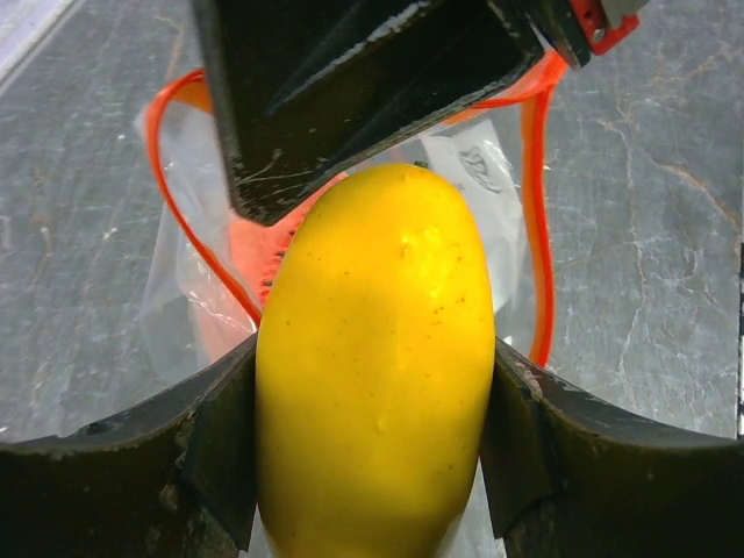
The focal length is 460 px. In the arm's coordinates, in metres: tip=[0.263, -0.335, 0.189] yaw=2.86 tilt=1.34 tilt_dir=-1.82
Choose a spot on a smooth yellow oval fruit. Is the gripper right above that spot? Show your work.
Smooth yellow oval fruit: at (376, 349)
Where the gripper would land: (371, 336)
Error right in the image ≈ 0.007 m
Error up in the image ≈ -0.022 m
Image right, in the arm's axes = (cos(yaw), sin(yaw)) = (cos(2.86), sin(2.86)) = (-0.961, 0.278)
Image up, in the arm's axes = (-sin(yaw), cos(yaw)) = (-0.278, -0.961)
Move = error right · image right + error up · image up = 0.007 · (-0.961, 0.278) + (-0.022) · (-0.278, -0.961) = (-0.001, 0.023) m
New position = tip + move = (0.263, -0.335) + (-0.001, 0.023) = (0.262, -0.312) m
Distance to move = √((-0.001)² + 0.023²) = 0.023 m
Lined up (within 0.02 m)? 0.023 ≥ 0.02, so no
